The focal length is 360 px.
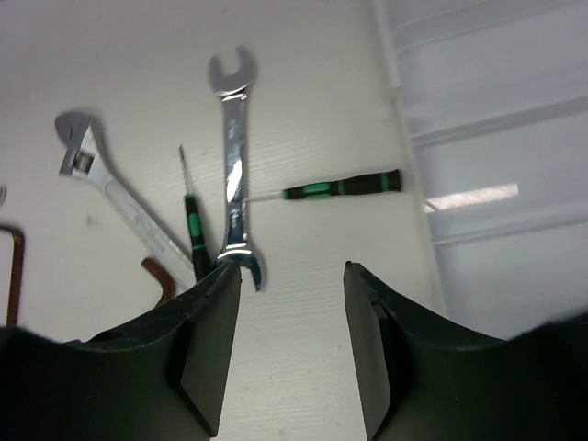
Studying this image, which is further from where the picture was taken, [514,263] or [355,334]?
[514,263]

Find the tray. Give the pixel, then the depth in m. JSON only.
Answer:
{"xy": [487, 138], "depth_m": 0.278}

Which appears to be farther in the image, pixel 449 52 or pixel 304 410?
pixel 304 410

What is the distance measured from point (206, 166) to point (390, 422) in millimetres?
288

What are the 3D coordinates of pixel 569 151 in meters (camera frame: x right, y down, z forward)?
(0.207, -0.050, 0.266)

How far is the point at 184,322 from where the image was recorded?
84mm

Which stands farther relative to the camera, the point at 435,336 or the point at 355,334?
the point at 355,334

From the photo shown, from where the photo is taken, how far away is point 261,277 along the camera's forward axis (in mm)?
322

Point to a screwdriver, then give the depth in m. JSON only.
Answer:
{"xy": [344, 188], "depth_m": 0.295}

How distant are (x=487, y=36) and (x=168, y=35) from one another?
0.28 m

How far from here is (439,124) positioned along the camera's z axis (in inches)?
11.21

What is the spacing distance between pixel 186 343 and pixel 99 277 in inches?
13.01

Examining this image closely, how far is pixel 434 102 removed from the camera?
28.6 centimetres

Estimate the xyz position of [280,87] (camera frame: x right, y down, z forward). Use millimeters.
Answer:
(-9, -115, 317)

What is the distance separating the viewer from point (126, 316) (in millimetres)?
355

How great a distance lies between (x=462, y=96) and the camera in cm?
28.1

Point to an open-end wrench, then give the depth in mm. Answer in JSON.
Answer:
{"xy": [234, 165], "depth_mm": 325}

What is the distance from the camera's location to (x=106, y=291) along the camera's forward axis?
1.181ft

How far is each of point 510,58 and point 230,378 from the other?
35.4 cm

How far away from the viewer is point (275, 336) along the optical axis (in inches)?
12.64
